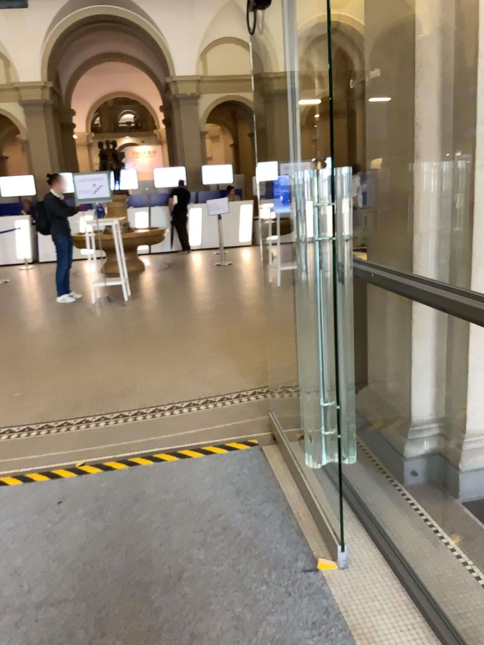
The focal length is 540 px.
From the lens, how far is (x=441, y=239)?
2553 mm

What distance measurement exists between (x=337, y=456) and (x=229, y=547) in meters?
0.61

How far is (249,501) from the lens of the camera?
2627 millimetres

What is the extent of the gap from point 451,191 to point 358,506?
1502 mm

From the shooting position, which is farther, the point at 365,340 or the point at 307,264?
the point at 365,340

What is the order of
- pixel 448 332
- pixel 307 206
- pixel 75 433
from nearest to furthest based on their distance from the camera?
pixel 307 206, pixel 448 332, pixel 75 433

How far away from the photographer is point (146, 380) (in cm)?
440

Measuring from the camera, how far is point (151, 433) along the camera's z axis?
11.4 feet

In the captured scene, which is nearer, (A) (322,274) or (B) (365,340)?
(A) (322,274)

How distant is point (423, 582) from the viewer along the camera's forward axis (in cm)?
204

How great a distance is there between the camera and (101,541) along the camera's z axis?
2.40 m

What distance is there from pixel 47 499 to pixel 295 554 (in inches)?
52.7

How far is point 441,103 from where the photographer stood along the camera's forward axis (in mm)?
2406

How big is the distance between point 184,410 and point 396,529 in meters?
1.81

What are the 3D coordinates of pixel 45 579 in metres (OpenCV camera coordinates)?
(-0.80, 1.05, 2.19)

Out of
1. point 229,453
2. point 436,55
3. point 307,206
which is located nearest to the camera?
point 307,206

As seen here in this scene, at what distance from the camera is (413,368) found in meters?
2.66

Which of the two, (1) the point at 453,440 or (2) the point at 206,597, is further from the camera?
(1) the point at 453,440

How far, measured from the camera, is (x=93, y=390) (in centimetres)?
427

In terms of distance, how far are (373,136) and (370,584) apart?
2108 millimetres

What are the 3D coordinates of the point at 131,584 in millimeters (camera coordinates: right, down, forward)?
(-439, 1037, 2125)

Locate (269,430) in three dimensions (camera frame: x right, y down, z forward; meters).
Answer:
(0.17, 0.69, 3.39)

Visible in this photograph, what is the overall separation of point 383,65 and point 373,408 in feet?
5.95
